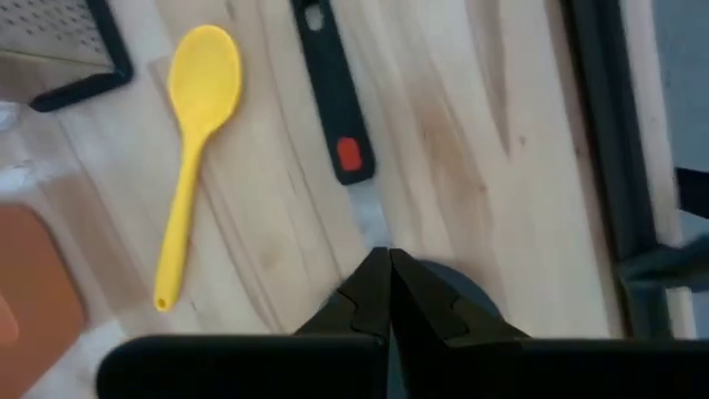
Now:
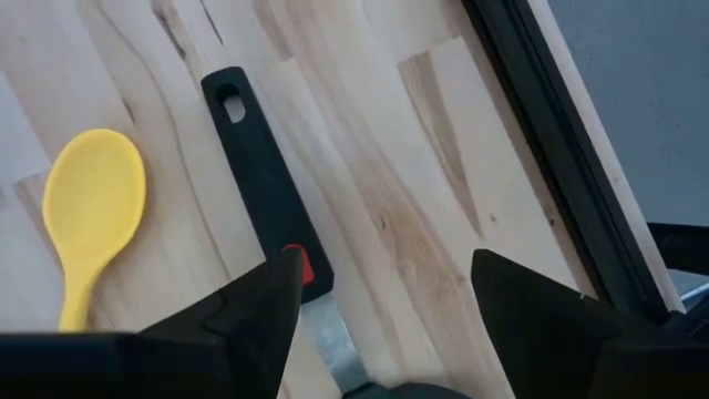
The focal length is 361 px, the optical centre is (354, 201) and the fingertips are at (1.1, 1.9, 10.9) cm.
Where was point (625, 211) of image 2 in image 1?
[650, 152]
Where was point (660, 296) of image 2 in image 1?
[655, 233]
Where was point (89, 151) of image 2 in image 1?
[201, 42]
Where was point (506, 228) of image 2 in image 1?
[533, 151]
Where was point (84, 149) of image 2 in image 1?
[198, 40]
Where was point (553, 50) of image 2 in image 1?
out of view
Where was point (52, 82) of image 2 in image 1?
out of view
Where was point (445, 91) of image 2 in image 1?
[504, 14]
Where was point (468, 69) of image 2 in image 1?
out of view
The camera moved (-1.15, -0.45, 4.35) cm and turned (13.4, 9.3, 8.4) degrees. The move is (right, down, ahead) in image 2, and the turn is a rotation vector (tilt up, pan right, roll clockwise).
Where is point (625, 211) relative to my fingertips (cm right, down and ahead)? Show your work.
Same point in image 1: (650, 152)
Lens distortion: small
With the camera's turn undone = (650, 152) rotated by (-13.4, -9.3, -8.4) degrees = (556, 204)
Parallax in x = 556 - 625 = -69 px
Pixels from centre = 556 - 354 = 202 px
Depth = (focal length · move right - pixels from centre · move ahead) / parallax = (361 · (-1.15) - 202 · 4.35) / (-69) = (-415.15 - 878.7) / (-69) = -1293.85 / (-69) = 18.8 cm
Right of the camera ≈ 14.3 cm
Down from the camera ≈ 0.5 cm
Offset = (right, down, depth) - fingertips = (14.3, 0.5, 18.8) - (1.1, 1.9, 10.9) = (13.2, -1.4, 7.9) cm
Would closing now pinch that exact spot? no
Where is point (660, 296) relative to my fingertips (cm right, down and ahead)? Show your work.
Same point in image 1: (655, 233)
Lens distortion: small
With the camera's turn undone = (655, 233) rotated by (-13.4, -9.3, -8.4) degrees = (582, 275)
Parallax in x = 582 - 660 = -78 px
Pixels from centre = 582 - 354 = 228 px
Depth = (focal length · move right - pixels from centre · move ahead) / parallax = (361 · (-1.15) - 228 · 4.35) / (-78) = (-415.15 - 991.8) / (-78) = -1406.95 / (-78) = 18.0 cm
Right of the camera ≈ 15.4 cm
Down from the camera ≈ 4.8 cm
Offset = (right, down, depth) - fingertips = (15.4, 4.8, 18.0) - (1.1, 1.9, 10.9) = (14.3, 2.9, 7.1) cm
Would closing now pinch that exact spot? no
